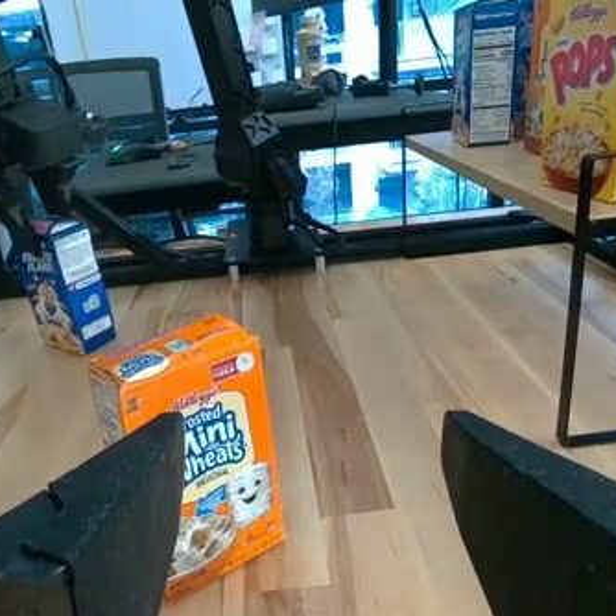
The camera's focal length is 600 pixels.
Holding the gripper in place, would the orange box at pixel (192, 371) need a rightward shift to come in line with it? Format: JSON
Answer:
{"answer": true}
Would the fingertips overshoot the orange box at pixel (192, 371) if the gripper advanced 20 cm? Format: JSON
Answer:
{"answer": true}
